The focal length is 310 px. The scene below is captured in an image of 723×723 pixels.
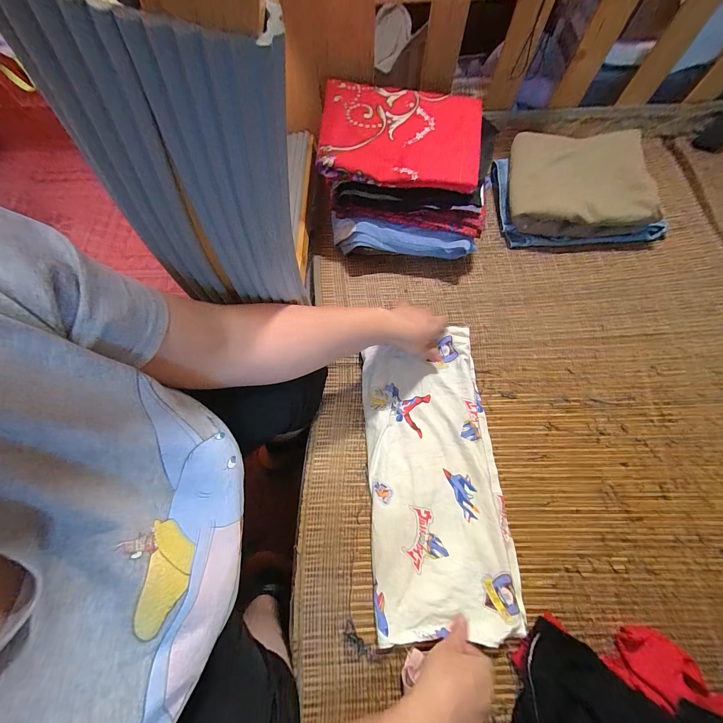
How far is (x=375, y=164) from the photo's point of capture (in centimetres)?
47.4

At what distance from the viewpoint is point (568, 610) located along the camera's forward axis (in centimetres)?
39.8

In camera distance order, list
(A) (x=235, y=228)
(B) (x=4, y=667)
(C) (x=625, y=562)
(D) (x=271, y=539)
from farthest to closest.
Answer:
(D) (x=271, y=539) > (C) (x=625, y=562) > (A) (x=235, y=228) > (B) (x=4, y=667)

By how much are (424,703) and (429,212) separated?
1.961 ft

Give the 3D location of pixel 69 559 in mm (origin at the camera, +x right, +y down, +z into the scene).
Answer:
(-170, 115, 178)

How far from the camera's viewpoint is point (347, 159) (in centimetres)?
47.3

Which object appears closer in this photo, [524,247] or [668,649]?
[668,649]

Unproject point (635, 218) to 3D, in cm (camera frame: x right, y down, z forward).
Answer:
(47.6, -24.9, 53.2)

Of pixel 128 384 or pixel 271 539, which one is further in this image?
pixel 271 539

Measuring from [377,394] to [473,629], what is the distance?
31.9 centimetres

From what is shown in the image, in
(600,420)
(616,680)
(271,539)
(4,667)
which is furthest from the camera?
(271,539)

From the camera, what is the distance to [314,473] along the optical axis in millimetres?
450

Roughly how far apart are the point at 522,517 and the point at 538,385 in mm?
203

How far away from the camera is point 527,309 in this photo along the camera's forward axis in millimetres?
545

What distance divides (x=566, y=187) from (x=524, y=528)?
0.581 metres

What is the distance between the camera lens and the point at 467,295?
558mm

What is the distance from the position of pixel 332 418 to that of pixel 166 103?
397mm

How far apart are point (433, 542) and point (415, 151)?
58.6cm

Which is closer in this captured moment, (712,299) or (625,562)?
(625,562)

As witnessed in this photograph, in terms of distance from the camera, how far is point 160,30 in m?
0.143

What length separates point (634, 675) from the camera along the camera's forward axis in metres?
0.362

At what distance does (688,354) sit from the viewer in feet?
1.613

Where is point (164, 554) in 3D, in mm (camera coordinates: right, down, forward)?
(-135, 133, 211)
